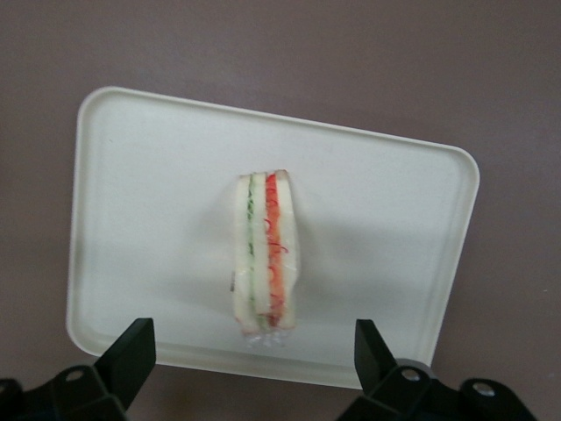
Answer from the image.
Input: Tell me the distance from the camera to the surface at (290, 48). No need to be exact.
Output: I'd say 12 in.
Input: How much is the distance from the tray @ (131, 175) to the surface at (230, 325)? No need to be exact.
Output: Roughly 7 in in a straight line.
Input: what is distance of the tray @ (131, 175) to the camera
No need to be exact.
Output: About 13 in.
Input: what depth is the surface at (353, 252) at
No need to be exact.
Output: Maybe 14 in.
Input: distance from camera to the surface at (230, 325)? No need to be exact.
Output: 14 in from the camera.
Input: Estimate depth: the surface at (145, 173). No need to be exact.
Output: Looks like 13 in.
